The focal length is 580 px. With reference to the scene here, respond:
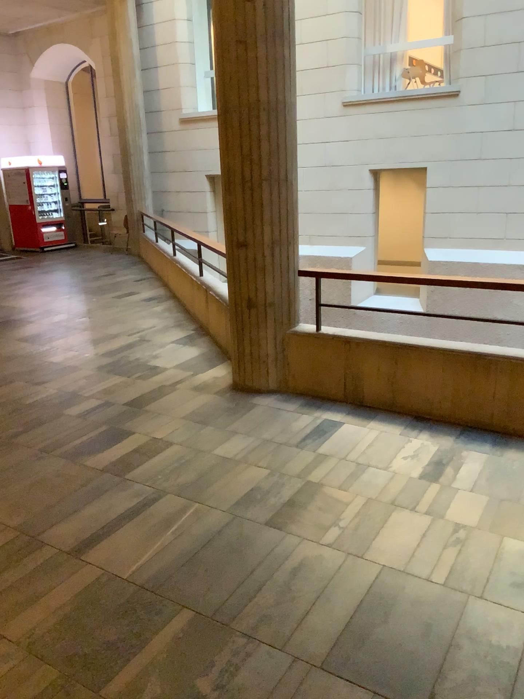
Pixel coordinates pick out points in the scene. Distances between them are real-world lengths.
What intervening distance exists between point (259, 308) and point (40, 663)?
264 centimetres

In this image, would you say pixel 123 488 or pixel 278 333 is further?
pixel 278 333

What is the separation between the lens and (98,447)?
3.56 m

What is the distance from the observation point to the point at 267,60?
3684 millimetres

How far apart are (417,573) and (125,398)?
2599 millimetres

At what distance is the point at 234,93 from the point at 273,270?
1.18 meters

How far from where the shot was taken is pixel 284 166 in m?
3.95

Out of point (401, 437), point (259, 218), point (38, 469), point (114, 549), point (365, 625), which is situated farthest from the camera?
point (259, 218)

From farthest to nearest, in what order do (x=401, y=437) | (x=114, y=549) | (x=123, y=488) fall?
(x=401, y=437) > (x=123, y=488) > (x=114, y=549)

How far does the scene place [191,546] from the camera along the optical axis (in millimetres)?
2596

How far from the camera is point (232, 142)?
3.88 metres

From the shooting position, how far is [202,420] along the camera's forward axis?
390cm

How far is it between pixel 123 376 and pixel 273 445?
5.74 feet

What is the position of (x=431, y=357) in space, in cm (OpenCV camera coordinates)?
(110, 10, 375)

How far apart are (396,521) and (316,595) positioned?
2.07ft

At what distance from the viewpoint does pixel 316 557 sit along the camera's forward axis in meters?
2.49

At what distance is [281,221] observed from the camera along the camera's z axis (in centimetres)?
402

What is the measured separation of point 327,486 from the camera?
3.05 m

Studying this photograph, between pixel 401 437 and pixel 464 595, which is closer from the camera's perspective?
pixel 464 595

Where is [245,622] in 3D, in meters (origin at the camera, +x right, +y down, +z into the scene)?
(-0.06, 1.04, 2.14)

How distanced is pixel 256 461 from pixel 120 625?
4.38 feet

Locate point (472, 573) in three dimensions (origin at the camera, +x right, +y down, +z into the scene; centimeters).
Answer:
(86, 94, 236)
